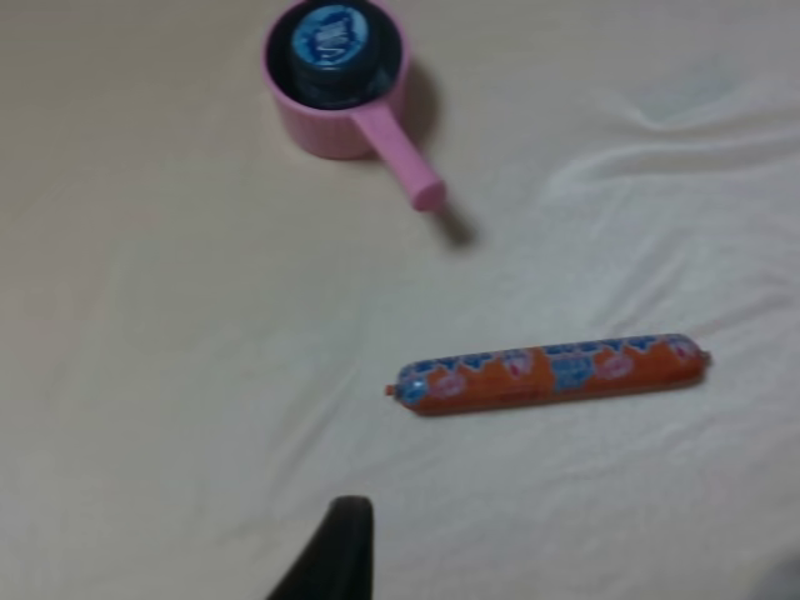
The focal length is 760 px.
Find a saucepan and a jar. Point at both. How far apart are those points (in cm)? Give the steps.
Saucepan: at (329, 130), depth ≈ 44.1 cm
Jar: at (331, 39), depth ≈ 40.7 cm
Gap across the image ≈ 4.1 cm
Depth gap = 44.1 - 40.7 = 3.4 cm
Total distance = √(gap across the image² + depth gap²) = √(4.1² + 3.4²) = 5.3 cm
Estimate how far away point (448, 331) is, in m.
0.439
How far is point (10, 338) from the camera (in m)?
0.442
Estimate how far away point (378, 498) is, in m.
0.407
